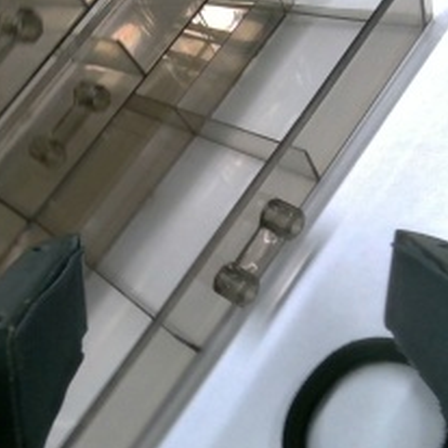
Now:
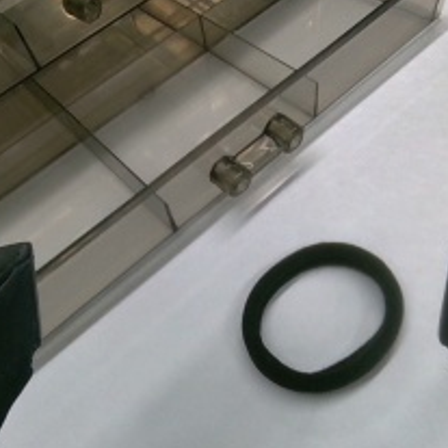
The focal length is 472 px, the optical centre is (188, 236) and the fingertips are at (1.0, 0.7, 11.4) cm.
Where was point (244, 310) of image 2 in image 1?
[284, 435]
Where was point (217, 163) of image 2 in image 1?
[218, 274]
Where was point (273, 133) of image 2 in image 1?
[271, 223]
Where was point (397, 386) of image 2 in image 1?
out of view
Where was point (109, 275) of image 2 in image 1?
[141, 421]
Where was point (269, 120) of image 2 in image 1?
[262, 209]
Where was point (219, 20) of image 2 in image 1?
[196, 105]
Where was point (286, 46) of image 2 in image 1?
[271, 109]
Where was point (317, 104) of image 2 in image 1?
[315, 169]
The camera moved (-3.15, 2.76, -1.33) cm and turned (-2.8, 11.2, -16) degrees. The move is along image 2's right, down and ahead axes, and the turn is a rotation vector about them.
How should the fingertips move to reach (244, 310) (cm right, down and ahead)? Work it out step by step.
Match in image 1: (284, 435)
Lens distortion: small
Corrected for the turn = (284, 435) rotated by (2.8, -11.2, 16) degrees = (137, 412)
Disparity in x = 137 - 244 = -107 px
Pixels from centre = 137 - 188 = -51 px
Depth = (focal length * move right - pixels from centre * move ahead) / disparity = (472 * (-3.15) - (-51) * (-1.33)) / (-107) = (-1486.8 - 67.83) / (-107) = -1554.63 / (-107) = 14.5 cm
Right of the camera = (x - centre x) * depth / focal length = (244 - 188) * 14.5 / 472 = 1.7 cm
Down from the camera = (y - centre y) * depth / focal length = (310 - 236) * 14.5 / 472 = 2.3 cm
From the fingertips = (right, down, depth) - fingertips = (1.7, 2.3, 14.5) - (1.0, 0.7, 11.4) = (0.7, 1.6, 3.1) cm
Between the fingers? no
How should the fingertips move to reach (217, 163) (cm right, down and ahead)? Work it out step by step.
Match in image 1: (218, 274)
Lens distortion: small
Corrected for the turn = (218, 274) rotated by (2.8, -11.2, 16) degrees = (118, 245)
Disparity in x = 118 - 217 = -99 px
Pixels from centre = 118 - 188 = -70 px
Depth = (focal length * move right - pixels from centre * move ahead) / disparity = (472 * (-3.15) - (-70) * (-1.33)) / (-99) = (-1486.8 - 93.1) / (-99) = -1579.9 / (-99) = 16.0 cm
Right of the camera = (x - centre x) * depth / focal length = (217 - 188) * 16.0 / 472 = 1.0 cm
Down from the camera = (y - centre y) * depth / focal length = (163 - 236) * 16.0 / 472 = -2.5 cm
From the fingertips = (right, down, depth) - fingertips = (1.0, -2.5, 16.0) - (1.0, 0.7, 11.4) = (0.0, -3.2, 4.6) cm
Between the fingers? no
